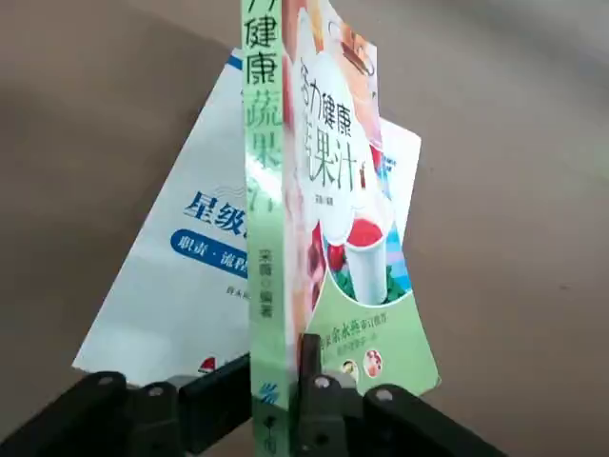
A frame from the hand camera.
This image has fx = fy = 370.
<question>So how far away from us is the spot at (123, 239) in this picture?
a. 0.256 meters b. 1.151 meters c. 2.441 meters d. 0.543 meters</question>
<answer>a. 0.256 meters</answer>
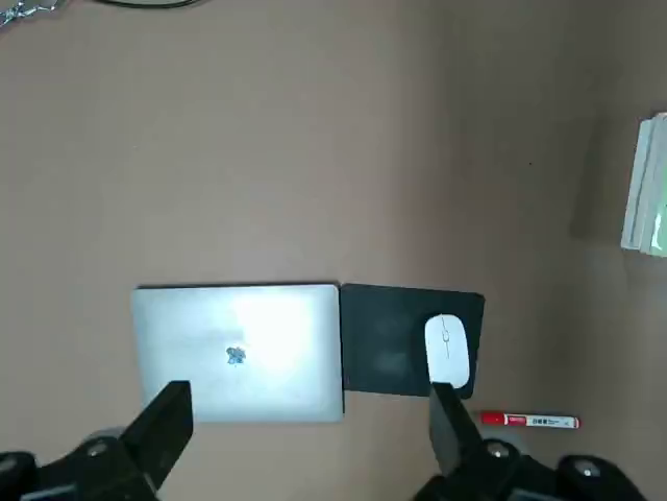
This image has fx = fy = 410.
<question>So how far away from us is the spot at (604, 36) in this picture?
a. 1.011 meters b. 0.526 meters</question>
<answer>b. 0.526 meters</answer>
